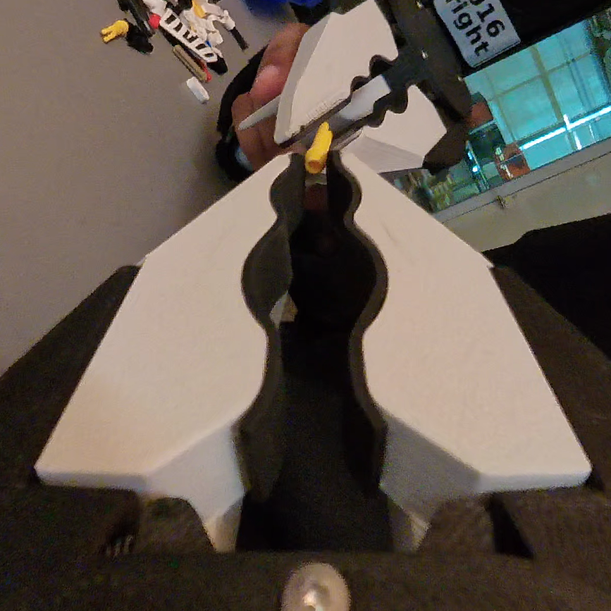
I need to know which of point column 389, row 264 and point column 239, row 133 is farther from the camera. Tell me briefly.
Answer:
point column 239, row 133
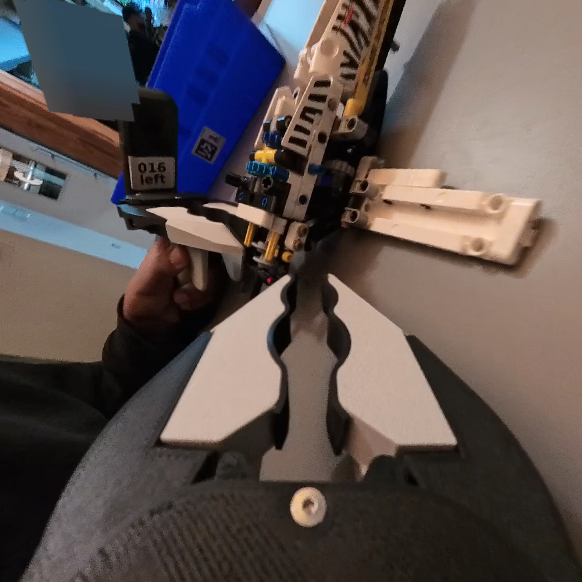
I need to know which of point column 574, row 244 and the blue bin near column 206, row 102 is farther from the camera. Tell me briefly.
Answer:
the blue bin near column 206, row 102
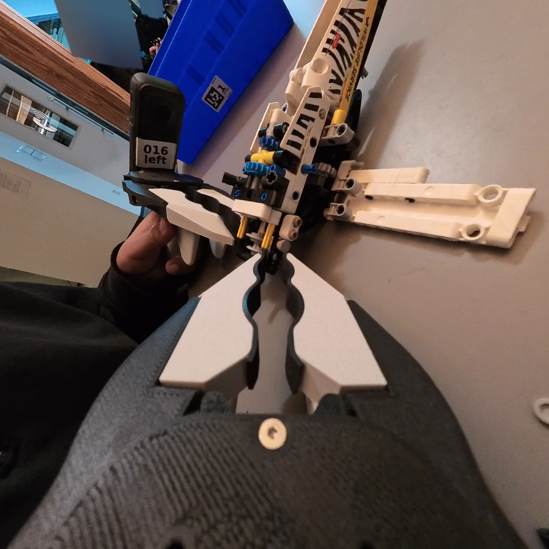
I need to know which of the white panel assembly near column 416, row 205 and point column 155, row 344 is farther from the camera. Tell me briefly.
Answer:
the white panel assembly near column 416, row 205
